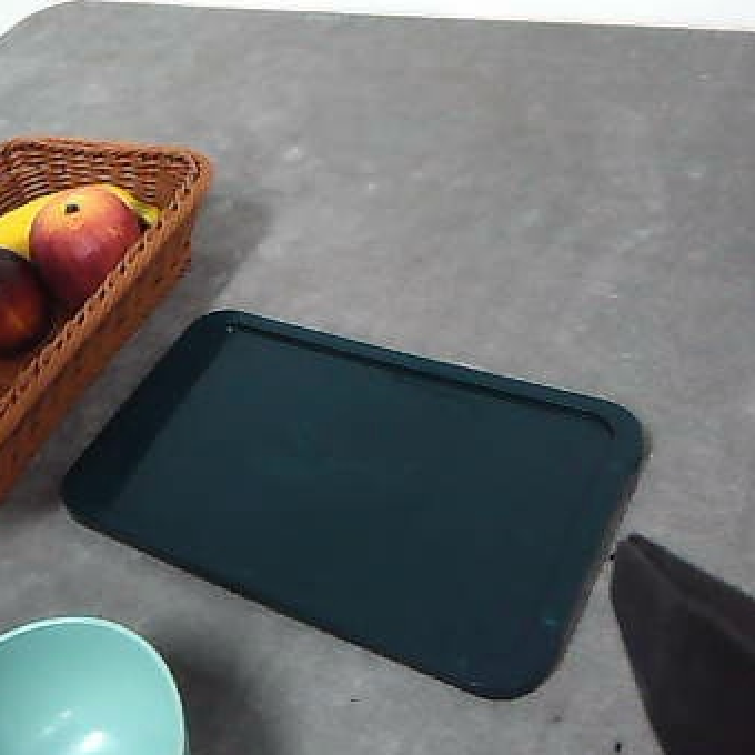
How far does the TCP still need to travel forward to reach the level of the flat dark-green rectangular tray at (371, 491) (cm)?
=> 32.3 centimeters forward.
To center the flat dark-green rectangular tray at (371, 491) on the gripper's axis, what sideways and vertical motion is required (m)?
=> Move 0.062 meters right and 0.179 meters down.
